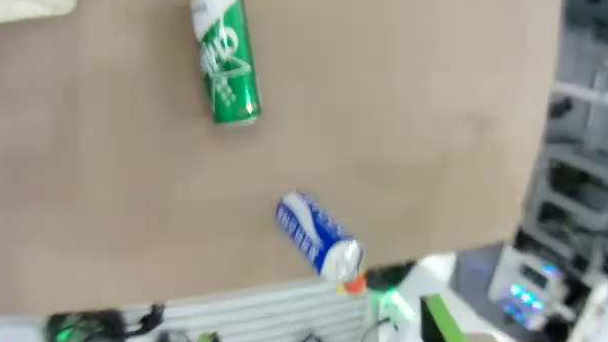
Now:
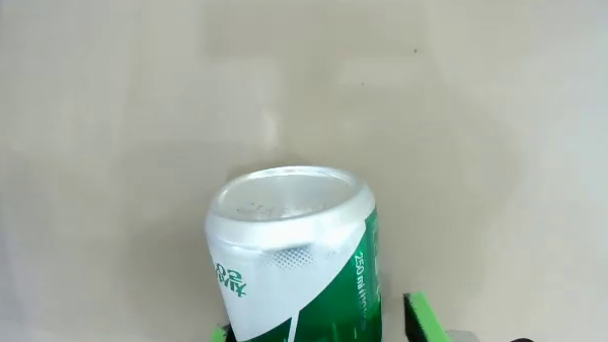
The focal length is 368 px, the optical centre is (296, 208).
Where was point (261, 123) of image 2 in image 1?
out of view
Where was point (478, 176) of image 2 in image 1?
out of view
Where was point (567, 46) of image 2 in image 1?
out of view
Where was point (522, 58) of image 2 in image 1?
out of view
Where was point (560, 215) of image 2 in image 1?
[318, 4]
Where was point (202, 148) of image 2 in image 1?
out of view
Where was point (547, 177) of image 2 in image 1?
out of view
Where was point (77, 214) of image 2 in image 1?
[123, 5]
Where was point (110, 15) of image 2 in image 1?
out of view
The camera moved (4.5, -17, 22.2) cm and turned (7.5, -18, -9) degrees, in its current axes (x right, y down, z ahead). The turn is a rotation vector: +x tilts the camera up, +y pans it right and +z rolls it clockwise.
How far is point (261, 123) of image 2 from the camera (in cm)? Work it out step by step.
In image 1: out of view, so can't triangulate
Depth ≈ 11.8 cm
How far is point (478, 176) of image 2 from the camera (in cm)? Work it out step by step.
In image 1: out of view, so can't triangulate
Depth ≈ 13.4 cm
